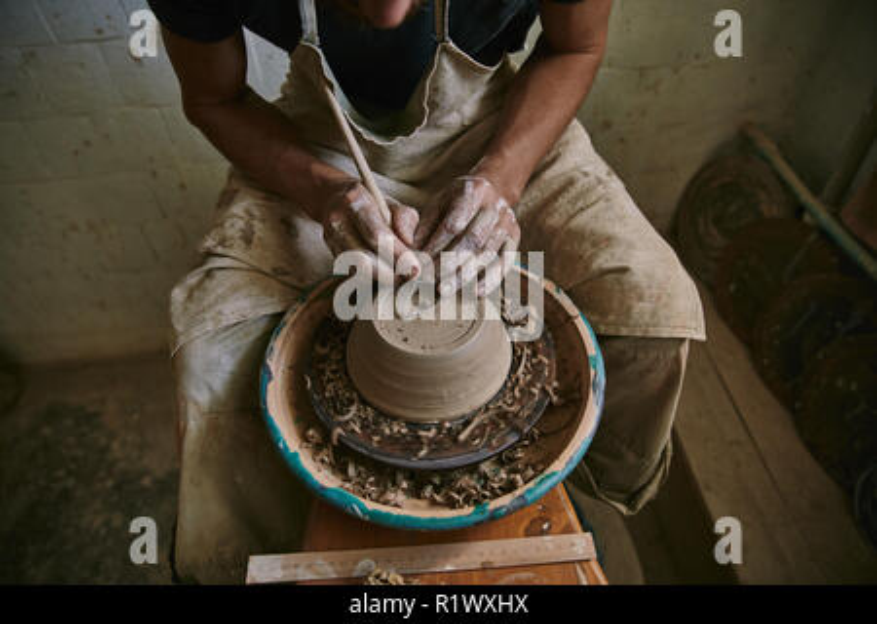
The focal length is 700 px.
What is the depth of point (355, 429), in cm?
84.6
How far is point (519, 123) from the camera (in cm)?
102.7
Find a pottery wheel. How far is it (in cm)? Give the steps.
Location: (427, 435)
Endpoints: (312, 404), (540, 412)
Size in pixels = sqrt((540 - 312)^2 + (412 - 404)^2) = 228 px
Actual size ≈ 28.0 cm
Depth = focal length * actual size / size in pixels = 700 * 28.0 / 228 = 86.0 cm
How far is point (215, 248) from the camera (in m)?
0.971
